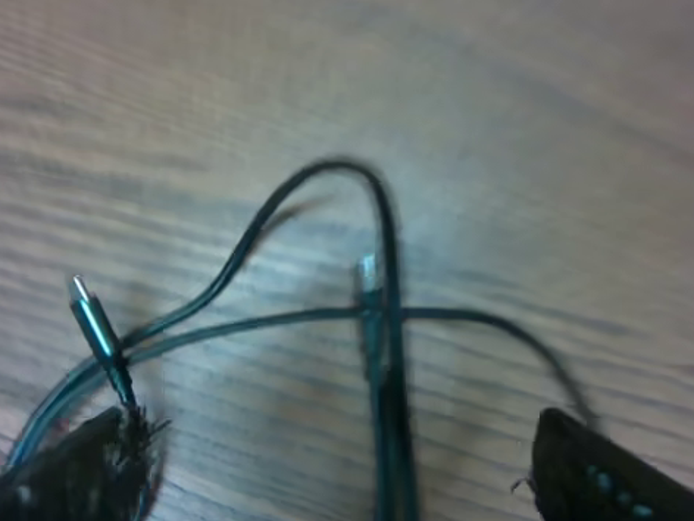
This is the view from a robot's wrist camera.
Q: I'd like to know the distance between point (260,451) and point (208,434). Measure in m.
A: The Euclidean distance from point (260,451) to point (208,434) measures 0.022 m.
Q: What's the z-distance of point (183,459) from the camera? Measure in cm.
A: Point (183,459) lies at roughly 19.0 cm from the camera.
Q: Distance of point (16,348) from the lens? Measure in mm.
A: The z-distance from the camera to point (16,348) is 192 mm.
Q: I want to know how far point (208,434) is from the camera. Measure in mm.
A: Looking through the camera, point (208,434) is about 192 mm away.
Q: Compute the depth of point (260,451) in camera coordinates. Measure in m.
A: Along the camera's viewing axis, point (260,451) is 0.192 m out.
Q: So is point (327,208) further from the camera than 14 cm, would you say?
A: Yes
